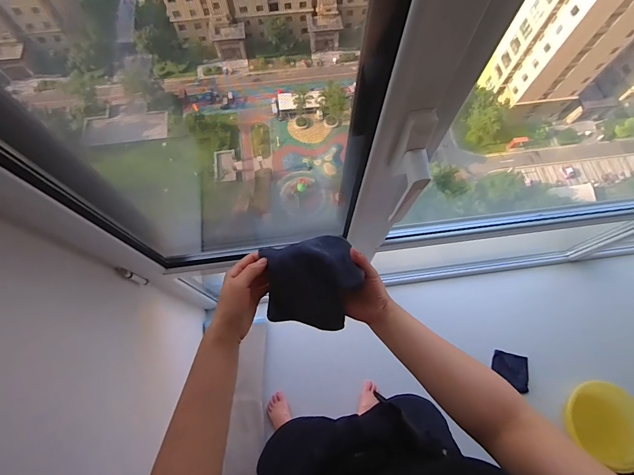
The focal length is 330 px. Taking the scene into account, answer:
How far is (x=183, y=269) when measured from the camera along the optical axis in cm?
88.5

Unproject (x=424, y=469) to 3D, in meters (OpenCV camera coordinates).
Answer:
(0.146, 0.315, 0.453)

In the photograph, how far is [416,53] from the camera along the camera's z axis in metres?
0.322

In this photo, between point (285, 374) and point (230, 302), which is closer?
point (230, 302)

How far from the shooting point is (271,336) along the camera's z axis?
136.4 centimetres

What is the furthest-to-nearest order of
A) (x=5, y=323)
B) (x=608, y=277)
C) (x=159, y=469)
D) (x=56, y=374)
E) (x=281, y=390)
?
(x=608, y=277) → (x=281, y=390) → (x=56, y=374) → (x=5, y=323) → (x=159, y=469)

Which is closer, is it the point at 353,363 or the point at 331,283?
the point at 331,283

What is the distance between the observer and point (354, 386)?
1.366 m

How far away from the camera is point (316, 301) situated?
495 mm

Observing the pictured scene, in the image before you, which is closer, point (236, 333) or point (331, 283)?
point (236, 333)

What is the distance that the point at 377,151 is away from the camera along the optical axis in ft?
1.550

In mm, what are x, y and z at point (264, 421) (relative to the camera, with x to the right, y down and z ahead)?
(-197, 689, 1247)

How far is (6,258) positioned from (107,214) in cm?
15.9

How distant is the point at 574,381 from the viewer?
5.941 ft

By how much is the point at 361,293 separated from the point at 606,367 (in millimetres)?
1980

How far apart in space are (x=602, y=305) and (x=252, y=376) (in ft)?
5.752

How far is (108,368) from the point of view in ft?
2.703

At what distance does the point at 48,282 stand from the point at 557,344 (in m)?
2.217

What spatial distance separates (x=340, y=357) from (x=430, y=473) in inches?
37.58

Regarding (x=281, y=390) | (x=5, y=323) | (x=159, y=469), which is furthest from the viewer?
(x=281, y=390)

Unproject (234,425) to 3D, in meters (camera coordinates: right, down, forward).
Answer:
(-0.311, 0.704, 1.251)

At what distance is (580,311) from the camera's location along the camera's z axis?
1.742 meters

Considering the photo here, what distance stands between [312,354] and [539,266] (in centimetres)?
120.9
